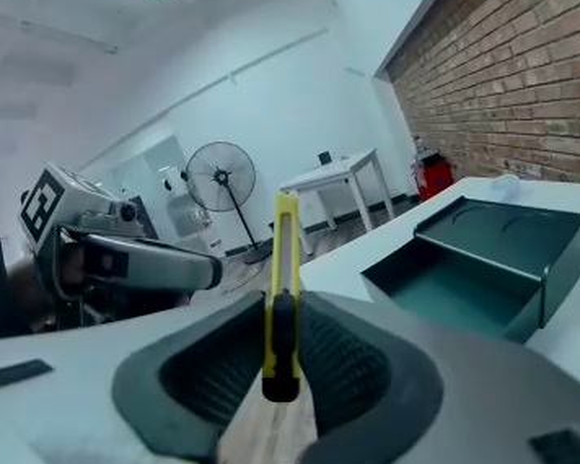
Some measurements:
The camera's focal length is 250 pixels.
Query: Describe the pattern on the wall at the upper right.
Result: Rows of brown bricks
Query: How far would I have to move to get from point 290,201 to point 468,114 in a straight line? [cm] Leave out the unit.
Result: 142
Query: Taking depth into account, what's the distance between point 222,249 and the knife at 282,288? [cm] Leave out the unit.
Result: 326
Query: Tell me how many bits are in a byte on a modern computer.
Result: Eight bits
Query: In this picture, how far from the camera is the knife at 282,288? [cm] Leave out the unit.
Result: 12
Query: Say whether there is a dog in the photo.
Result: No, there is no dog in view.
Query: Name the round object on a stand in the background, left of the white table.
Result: A pedestal fan
